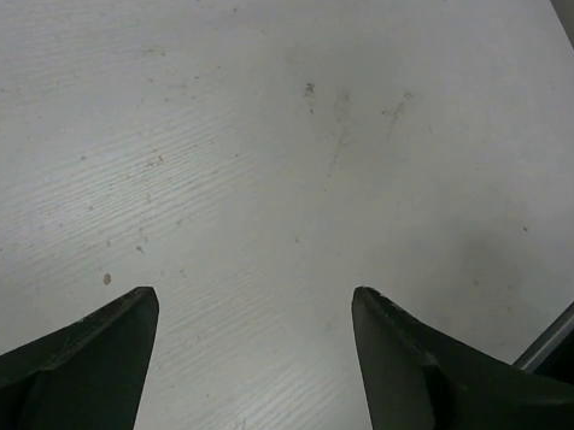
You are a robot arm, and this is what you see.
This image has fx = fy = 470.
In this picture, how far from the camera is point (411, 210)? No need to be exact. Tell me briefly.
I'd estimate 37 centimetres.
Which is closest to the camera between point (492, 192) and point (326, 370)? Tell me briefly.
Looks like point (326, 370).
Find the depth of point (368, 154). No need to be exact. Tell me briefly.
37 centimetres, roughly.
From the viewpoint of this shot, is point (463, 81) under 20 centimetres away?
no
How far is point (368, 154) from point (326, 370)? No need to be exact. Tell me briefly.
Estimated: 16 centimetres.
